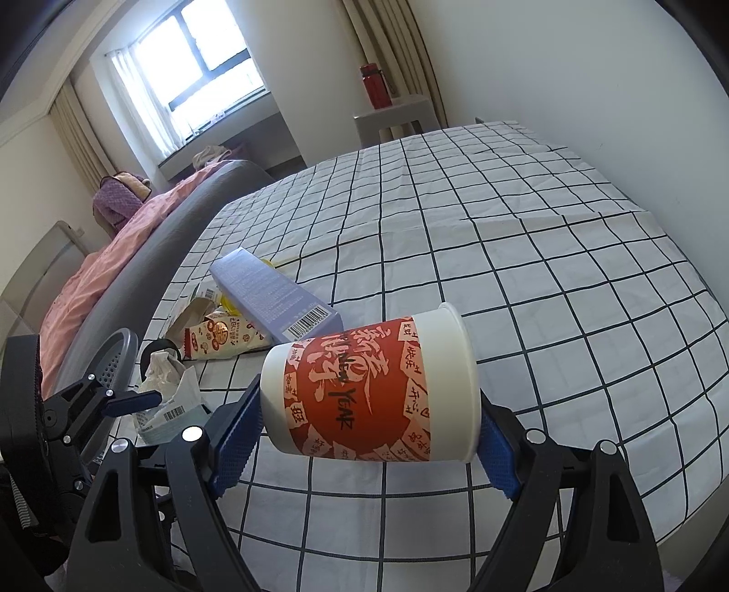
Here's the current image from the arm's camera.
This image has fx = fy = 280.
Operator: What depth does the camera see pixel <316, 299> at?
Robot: 20.2cm.
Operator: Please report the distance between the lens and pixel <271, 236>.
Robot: 38.5cm.
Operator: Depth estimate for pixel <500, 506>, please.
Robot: 10.2cm.
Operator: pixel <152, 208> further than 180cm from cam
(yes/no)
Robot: No.
